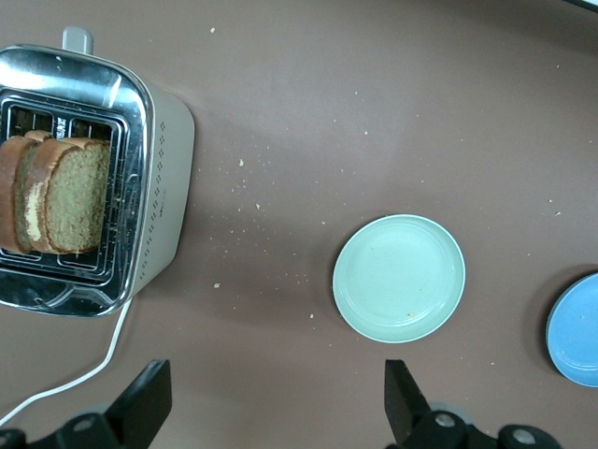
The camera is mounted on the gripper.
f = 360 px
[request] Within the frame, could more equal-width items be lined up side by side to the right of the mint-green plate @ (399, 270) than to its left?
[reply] no
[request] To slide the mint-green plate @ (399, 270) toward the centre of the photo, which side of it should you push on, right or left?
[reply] right
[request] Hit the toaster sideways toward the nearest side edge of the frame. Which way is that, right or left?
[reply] left
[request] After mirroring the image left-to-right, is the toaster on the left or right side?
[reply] right
